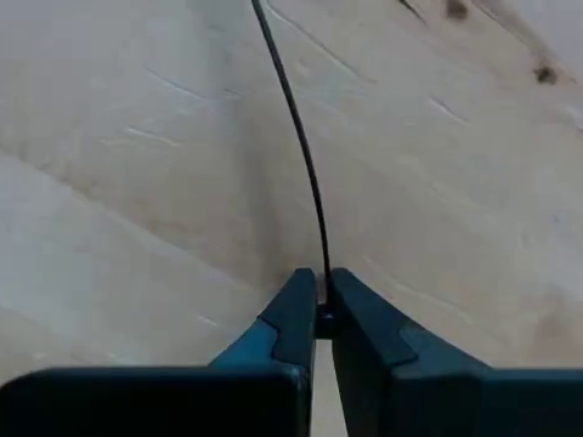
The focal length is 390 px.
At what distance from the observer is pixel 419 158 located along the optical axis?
95mm

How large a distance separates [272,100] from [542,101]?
0.063m

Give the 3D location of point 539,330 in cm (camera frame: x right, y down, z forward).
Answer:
(7.0, 3.2, 11.0)

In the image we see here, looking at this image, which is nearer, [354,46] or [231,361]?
[231,361]

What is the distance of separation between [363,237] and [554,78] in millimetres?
57

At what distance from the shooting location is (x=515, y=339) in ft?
0.364

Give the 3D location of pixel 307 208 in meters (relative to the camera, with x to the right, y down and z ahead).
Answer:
(0.004, -0.003, 0.099)

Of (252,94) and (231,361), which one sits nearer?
(231,361)

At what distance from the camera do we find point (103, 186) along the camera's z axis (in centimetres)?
9.6

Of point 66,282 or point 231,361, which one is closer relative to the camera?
point 231,361

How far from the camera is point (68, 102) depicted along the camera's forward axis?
9.0 cm

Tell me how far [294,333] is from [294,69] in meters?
0.058

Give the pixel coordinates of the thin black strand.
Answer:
(306, 157)

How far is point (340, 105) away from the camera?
92 mm

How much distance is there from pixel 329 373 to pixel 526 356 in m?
0.057

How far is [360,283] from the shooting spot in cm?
9.3

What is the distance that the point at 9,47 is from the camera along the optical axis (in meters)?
0.087

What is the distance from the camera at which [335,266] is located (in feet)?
0.339
